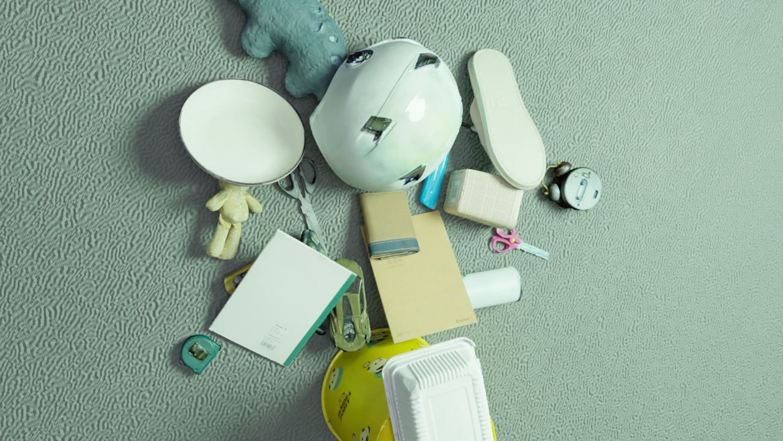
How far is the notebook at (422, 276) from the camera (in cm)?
96.2
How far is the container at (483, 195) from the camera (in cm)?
99.9
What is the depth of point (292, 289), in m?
0.897
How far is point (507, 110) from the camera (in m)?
0.969
